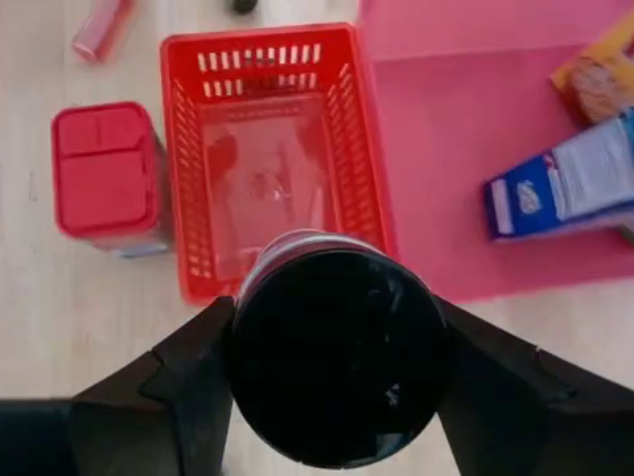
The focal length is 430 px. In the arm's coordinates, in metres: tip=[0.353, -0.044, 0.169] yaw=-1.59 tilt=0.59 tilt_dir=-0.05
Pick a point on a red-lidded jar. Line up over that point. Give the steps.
Red-lidded jar: at (111, 191)
Spot straight below the gripper: (325, 313)
Offset right in the picture ≈ -0.090 m
Offset up in the picture ≈ 0.061 m
Picture right, in the arm's axes = (cos(yaw), sin(yaw)) = (cos(-1.59), sin(-1.59)) = (-0.019, -1.000)
Picture up, in the arm's axes = (-sin(yaw), cos(yaw)) = (1.000, -0.019)
Move = offset right × picture right + offset up × picture up = -0.090 × (-0.019, -1.000) + 0.061 × (1.000, -0.019) = (0.063, 0.089) m
New position = tip + move = (0.353, -0.044) + (0.063, 0.089) = (0.416, 0.045) m
Length of the move = √(0.063² + 0.089²) = 0.109 m
Lined up before the move (within 0.02 m)? 0.109 ≥ 0.02, so no
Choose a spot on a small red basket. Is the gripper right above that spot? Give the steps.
Small red basket: at (275, 159)
Spot straight below the gripper: (325, 313)
Offset right in the picture ≈ -0.013 m
Offset up in the picture ≈ 0.114 m
Picture right, in the arm's axes = (cos(yaw), sin(yaw)) = (cos(-1.59), sin(-1.59)) = (-0.019, -1.000)
Picture up, in the arm's axes = (-sin(yaw), cos(yaw)) = (1.000, -0.019)
Move = offset right × picture right + offset up × picture up = -0.013 × (-0.019, -1.000) + 0.114 × (1.000, -0.019) = (0.114, 0.011) m
New position = tip + move = (0.353, -0.044) + (0.114, 0.011) = (0.467, -0.033) m
Length of the move = √(0.114² + 0.011²) = 0.115 m
Lined up (within 0.02 m)? 0.115 ≥ 0.02, so no
